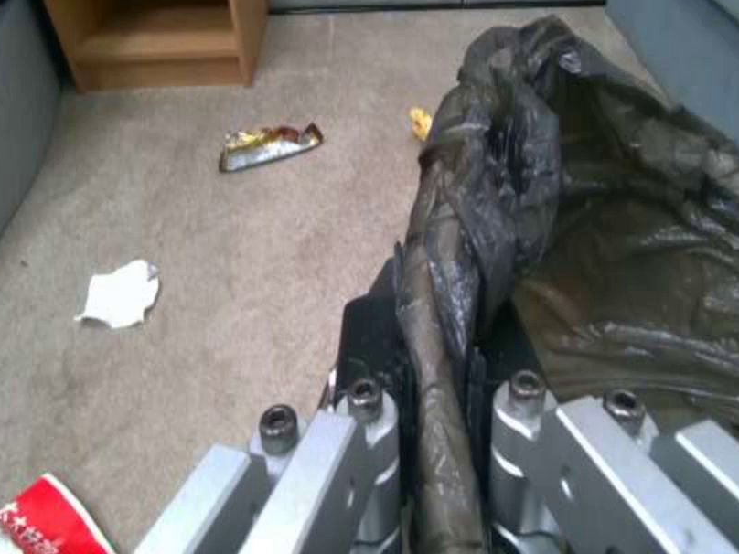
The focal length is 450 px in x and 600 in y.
Q1. How much distance separates the camera from the spot at (x=25, y=122), in cm?
A1. 83.8 cm.

Q2. Hey, which is nearer the camera, the spot at (x=17, y=373) or the spot at (x=658, y=10)?
A2. The spot at (x=17, y=373).

Q3. Estimate the distance between the camera and the spot at (x=247, y=60). Give it in cm.
A3. 103.4 cm.

Q4. quick check: the spot at (x=680, y=8) or the spot at (x=122, y=11) closer to cam?
A4. The spot at (x=680, y=8).

